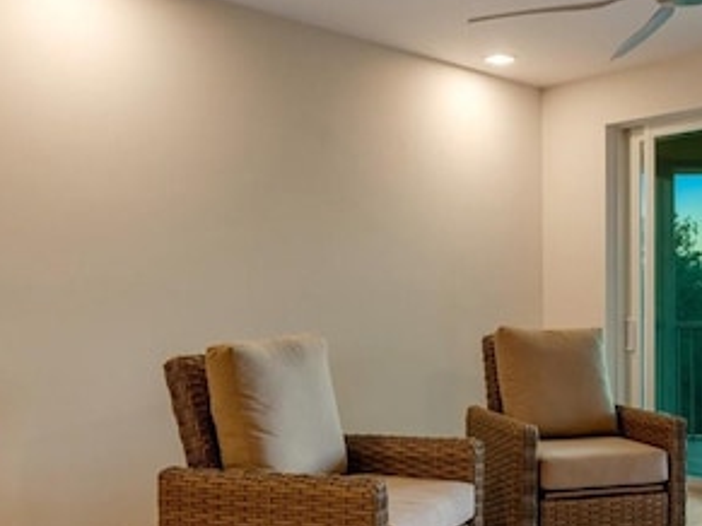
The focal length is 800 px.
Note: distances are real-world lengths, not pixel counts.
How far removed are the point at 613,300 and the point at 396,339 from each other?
4.89 feet

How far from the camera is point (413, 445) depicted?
3.17 m

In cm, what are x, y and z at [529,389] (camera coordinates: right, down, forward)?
(91, 64, 390)

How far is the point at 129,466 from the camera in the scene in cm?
377

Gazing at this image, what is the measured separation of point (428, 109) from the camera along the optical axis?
15.8ft

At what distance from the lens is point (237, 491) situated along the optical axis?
2713 millimetres

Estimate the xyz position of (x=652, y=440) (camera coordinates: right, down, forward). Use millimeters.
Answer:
(1439, 851, 3569)

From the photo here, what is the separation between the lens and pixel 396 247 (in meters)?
4.64

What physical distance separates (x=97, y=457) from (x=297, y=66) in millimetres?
2141

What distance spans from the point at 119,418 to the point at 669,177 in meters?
3.40

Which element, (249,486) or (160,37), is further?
(160,37)

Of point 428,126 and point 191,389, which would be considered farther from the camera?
point 428,126

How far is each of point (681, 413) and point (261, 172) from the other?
2.84 meters

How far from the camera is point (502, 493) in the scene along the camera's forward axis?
11.8 ft

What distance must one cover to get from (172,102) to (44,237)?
33.3 inches

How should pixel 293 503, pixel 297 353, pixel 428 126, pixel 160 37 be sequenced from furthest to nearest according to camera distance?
pixel 428 126 > pixel 160 37 > pixel 297 353 > pixel 293 503

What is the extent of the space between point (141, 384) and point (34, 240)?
0.75 meters

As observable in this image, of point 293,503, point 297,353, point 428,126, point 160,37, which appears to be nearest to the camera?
point 293,503

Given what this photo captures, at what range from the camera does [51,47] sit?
3676 mm

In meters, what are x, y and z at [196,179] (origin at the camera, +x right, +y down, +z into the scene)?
(-0.69, -0.38, 4.00)

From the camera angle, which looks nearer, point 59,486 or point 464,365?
point 59,486

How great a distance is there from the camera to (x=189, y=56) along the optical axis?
158 inches

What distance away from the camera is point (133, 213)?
12.6ft
